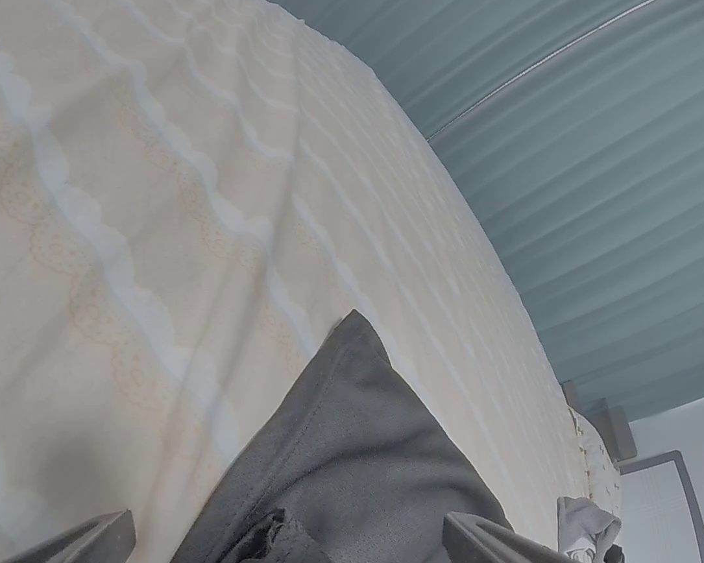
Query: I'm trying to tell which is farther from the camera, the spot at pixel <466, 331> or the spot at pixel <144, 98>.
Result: The spot at pixel <466, 331>, by depth.
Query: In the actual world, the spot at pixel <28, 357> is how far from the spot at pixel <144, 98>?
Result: 171 mm or so.
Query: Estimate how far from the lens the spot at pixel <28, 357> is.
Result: Somewhere near 71 mm.
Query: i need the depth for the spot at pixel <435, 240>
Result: Maybe 516 mm.
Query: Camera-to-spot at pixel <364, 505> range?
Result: I'd say 142 mm.
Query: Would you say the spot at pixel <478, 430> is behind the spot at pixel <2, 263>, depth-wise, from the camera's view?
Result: Yes
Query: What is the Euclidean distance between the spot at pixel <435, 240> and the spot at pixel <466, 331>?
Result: Straight line: 148 mm.
